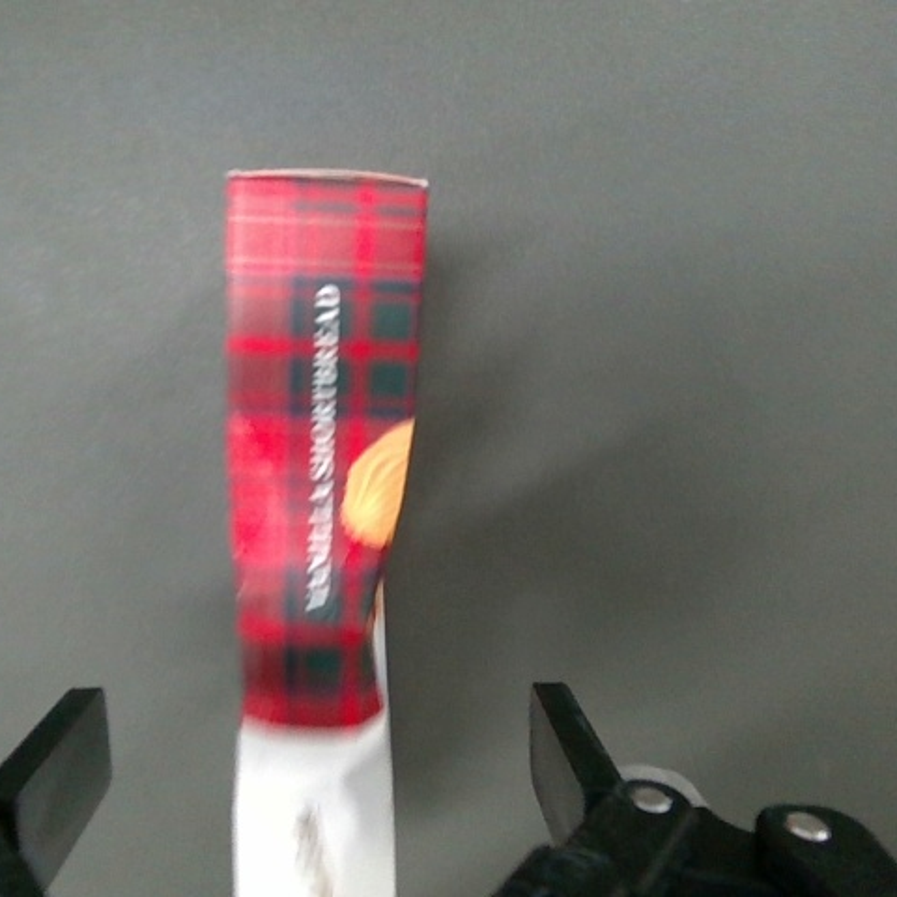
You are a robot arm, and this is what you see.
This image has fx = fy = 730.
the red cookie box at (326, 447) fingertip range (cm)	6
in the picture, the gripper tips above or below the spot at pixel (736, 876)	above
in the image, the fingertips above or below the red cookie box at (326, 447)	below
